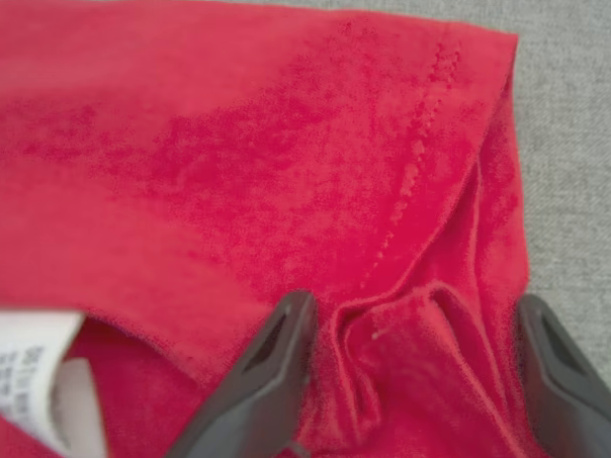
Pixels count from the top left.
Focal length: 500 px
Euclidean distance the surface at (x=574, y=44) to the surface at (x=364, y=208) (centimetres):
8.4
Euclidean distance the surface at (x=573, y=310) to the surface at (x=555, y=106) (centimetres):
5.7
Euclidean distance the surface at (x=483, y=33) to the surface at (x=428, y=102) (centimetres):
2.4
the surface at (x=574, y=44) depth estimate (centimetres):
13.4
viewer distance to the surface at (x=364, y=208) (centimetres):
10.7
